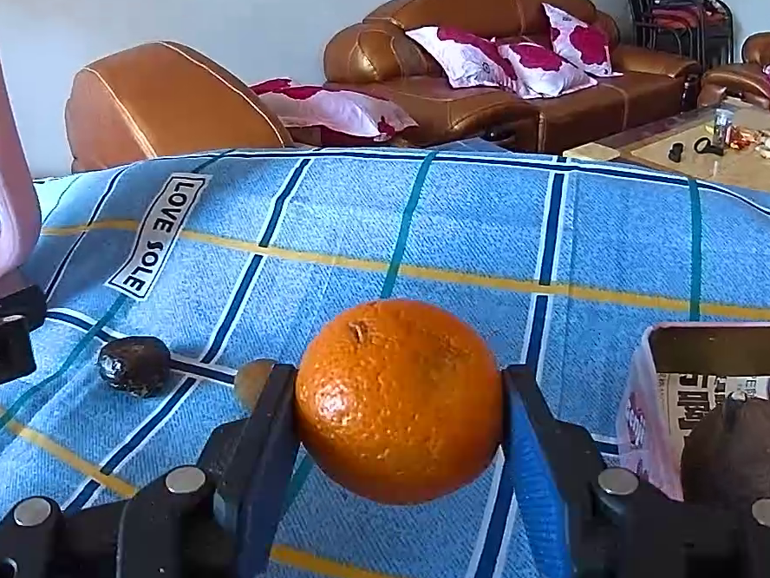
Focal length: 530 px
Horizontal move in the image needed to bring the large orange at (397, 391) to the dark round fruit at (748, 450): right.
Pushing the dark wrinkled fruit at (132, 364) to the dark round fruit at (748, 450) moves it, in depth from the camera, closer
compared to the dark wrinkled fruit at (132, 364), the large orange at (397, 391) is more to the right in this shot.
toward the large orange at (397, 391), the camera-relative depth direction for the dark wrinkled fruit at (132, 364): closer
